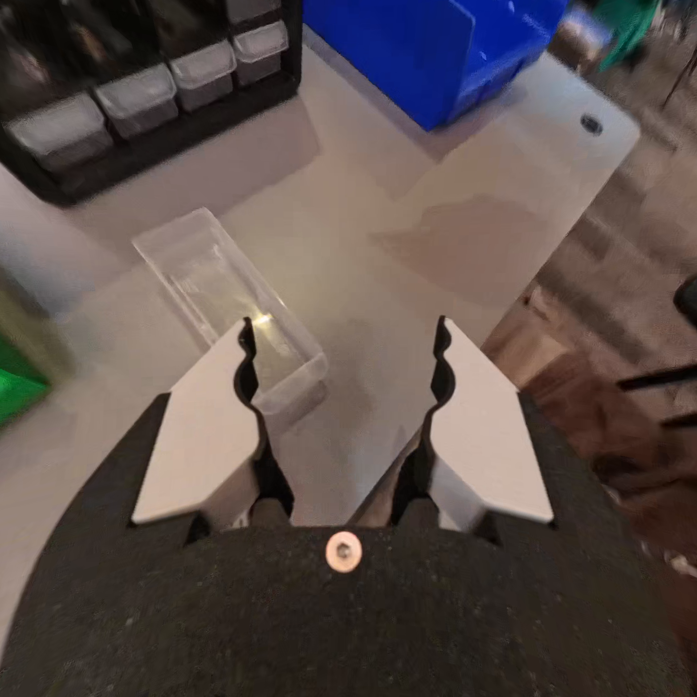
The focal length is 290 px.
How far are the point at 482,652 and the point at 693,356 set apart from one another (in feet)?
5.762

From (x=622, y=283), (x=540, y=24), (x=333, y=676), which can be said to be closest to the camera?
(x=333, y=676)

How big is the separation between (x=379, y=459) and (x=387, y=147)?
0.320 meters

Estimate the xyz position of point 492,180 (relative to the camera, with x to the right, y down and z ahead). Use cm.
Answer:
(16.4, -19.1, 33.4)

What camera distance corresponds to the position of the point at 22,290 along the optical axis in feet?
0.696

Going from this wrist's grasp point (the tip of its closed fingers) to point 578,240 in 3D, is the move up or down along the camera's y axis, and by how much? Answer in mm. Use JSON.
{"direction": "up", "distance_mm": 446}

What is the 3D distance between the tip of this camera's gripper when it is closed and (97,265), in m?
0.215

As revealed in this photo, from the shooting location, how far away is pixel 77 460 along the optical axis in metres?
0.187

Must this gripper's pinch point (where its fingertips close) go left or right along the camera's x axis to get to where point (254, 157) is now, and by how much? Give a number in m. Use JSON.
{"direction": "left", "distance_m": 0.092}

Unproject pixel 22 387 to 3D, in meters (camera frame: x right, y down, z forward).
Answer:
(-0.180, 0.022, 0.161)

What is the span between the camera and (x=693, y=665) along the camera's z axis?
0.562 ft

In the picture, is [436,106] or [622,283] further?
[622,283]

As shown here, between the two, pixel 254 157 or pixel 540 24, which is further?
pixel 540 24

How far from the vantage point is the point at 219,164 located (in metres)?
0.276

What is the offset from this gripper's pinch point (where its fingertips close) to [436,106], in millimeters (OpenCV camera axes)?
(94, -244, 160)

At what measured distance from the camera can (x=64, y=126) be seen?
198mm

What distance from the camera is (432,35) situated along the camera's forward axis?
27.1cm

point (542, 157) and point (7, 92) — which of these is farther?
point (542, 157)

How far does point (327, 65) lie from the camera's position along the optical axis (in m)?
0.343

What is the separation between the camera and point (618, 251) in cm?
126.2

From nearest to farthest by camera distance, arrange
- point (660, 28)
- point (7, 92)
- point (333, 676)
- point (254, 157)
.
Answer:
1. point (333, 676)
2. point (7, 92)
3. point (254, 157)
4. point (660, 28)

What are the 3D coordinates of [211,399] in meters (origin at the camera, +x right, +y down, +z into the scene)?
(-0.040, 0.015, 0.086)

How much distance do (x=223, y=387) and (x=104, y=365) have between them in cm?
17.8

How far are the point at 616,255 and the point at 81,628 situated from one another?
1.755 meters

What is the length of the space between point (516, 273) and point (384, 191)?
6.27 inches

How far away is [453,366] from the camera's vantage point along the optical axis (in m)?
0.100

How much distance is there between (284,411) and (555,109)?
20.66 inches
